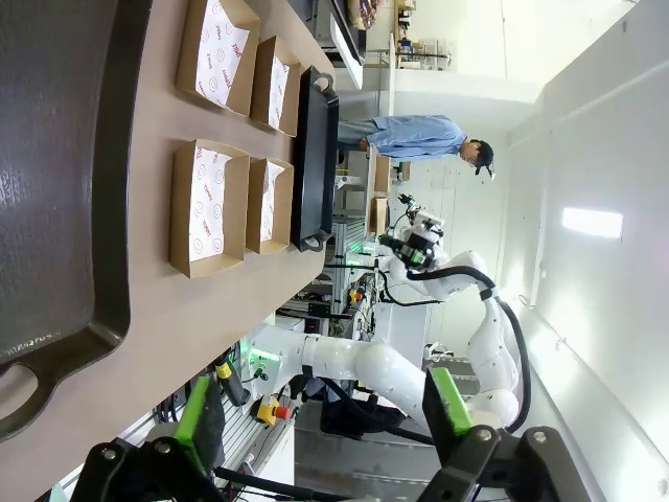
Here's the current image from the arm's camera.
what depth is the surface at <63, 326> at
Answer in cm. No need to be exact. 23 cm
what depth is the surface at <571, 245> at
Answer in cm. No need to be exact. 300 cm
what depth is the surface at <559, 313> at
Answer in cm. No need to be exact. 317 cm
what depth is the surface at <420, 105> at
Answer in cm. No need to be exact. 414 cm
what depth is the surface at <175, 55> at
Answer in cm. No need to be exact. 33 cm
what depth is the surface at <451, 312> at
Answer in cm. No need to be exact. 453 cm
